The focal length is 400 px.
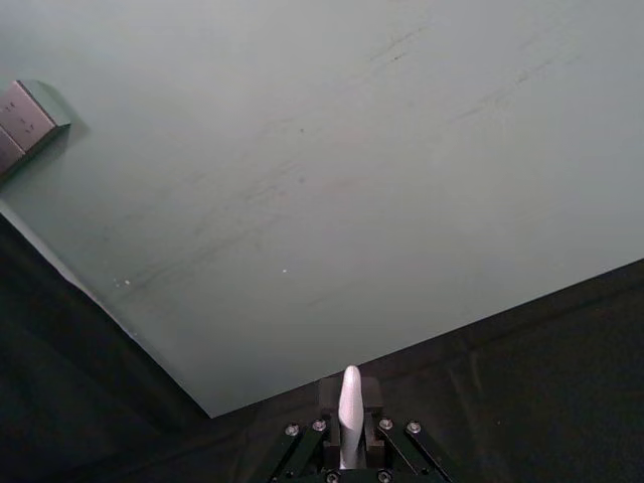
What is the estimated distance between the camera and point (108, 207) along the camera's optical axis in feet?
2.552

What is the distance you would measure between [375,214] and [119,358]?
2.116 ft

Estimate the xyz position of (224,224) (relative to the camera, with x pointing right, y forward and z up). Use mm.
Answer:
(-186, 765, 33)

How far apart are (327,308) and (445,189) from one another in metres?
0.335

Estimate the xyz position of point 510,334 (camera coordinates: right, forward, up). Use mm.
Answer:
(188, 391, -92)

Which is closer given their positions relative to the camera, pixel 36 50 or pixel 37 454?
pixel 36 50

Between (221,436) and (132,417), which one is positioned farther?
(132,417)

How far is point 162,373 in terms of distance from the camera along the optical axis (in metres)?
0.928

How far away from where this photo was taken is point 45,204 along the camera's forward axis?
791 millimetres

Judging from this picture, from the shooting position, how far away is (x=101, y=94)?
67.8cm

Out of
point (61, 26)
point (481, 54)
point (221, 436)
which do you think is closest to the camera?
point (221, 436)

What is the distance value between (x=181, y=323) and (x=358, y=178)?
0.517 meters

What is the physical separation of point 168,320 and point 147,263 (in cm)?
14.8

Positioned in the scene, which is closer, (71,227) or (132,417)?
(71,227)

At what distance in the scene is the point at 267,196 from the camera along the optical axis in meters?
0.730

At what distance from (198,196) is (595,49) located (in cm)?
68.2

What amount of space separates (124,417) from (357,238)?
66.9cm

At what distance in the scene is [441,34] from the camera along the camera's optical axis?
0.585 meters

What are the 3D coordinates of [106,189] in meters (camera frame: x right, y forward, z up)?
(-0.415, 0.760, 0.101)

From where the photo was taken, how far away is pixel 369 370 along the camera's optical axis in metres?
0.454

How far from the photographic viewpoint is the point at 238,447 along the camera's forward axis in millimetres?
474

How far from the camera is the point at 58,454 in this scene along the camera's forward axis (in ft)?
2.624

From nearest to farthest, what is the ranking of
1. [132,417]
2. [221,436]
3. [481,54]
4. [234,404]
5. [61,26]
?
1. [221,436]
2. [481,54]
3. [61,26]
4. [132,417]
5. [234,404]
